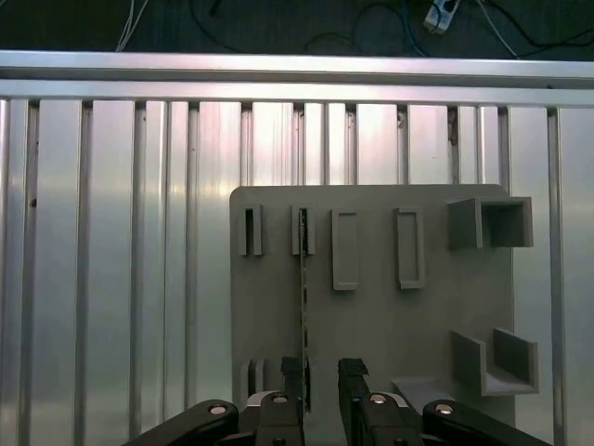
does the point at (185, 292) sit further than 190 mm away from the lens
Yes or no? Yes
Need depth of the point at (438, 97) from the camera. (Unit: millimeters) 282
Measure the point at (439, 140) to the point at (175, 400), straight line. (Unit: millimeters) 277
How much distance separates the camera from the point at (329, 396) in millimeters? 262
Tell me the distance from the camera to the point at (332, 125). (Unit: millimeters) 280
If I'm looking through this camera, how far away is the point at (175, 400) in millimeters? 267
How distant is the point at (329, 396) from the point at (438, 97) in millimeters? 238
